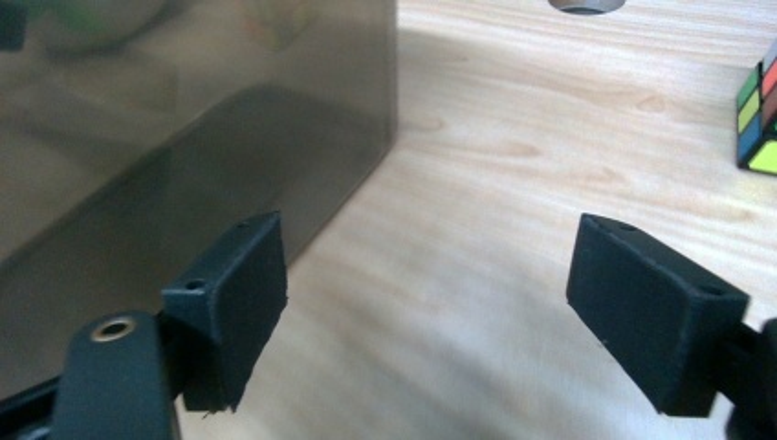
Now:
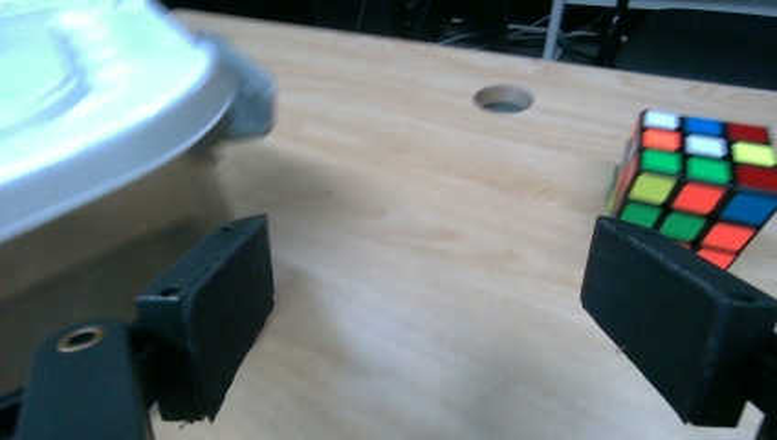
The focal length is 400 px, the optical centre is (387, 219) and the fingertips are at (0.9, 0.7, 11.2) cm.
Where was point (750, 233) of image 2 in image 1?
out of view
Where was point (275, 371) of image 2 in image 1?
[319, 303]
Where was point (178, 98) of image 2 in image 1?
out of view
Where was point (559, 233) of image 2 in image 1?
[673, 150]
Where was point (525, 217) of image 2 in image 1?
[624, 130]
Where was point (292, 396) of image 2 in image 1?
[334, 333]
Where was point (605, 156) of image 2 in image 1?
[728, 60]
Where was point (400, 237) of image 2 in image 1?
[465, 152]
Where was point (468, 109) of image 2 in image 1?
[542, 10]
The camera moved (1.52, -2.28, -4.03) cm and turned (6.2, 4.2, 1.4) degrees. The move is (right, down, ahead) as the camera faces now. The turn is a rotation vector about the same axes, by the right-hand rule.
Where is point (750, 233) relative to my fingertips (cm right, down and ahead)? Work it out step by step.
Match in image 1: out of view, so can't triangulate
Depth by eye ≈ 17.8 cm
Right of the camera = (x - centre x) × depth / focal length = (750 - 387) × 17.8 / 400 = 16.2 cm
Down from the camera = (y - centre y) × depth / focal length = (233 - 219) × 17.8 / 400 = 0.6 cm
From the fingertips = (right, down, depth) - fingertips = (16.2, 0.6, 17.8) - (0.9, 0.7, 11.2) = (15.3, -0.1, 6.6) cm
Is that point where the fingertips would close? no
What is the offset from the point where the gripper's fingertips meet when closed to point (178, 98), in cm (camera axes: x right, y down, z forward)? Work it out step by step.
Match in image 1: out of view, so can't triangulate
Depth by eye ≈ 12.4 cm
Right of the camera = (x - centre x) × depth / focal length = (178 - 387) × 12.4 / 400 = -6.5 cm
Down from the camera = (y - centre y) × depth / focal length = (98 - 219) × 12.4 / 400 = -3.8 cm
From the fingertips = (right, down, depth) - fingertips = (-6.5, -3.8, 12.4) - (0.9, 0.7, 11.2) = (-7.4, -4.5, 1.2) cm
Is that point where the fingertips would close? no
